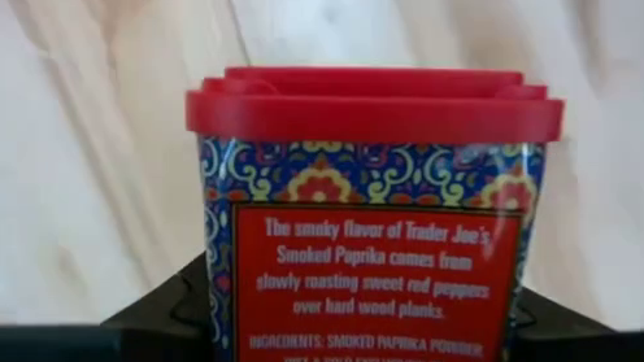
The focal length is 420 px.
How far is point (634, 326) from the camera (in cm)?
18.7
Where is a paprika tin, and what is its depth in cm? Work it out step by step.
Pixel: (371, 166)
Edge pixels: (207, 234), (529, 234)
Apparent span = 529 - 207 = 322 px
Actual span: about 3.8 cm
Distance from the camera = focal length * actual span / apparent span = 420 * 3.8 / 322 = 5.0 cm
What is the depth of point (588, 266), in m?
0.182
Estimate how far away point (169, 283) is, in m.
0.071
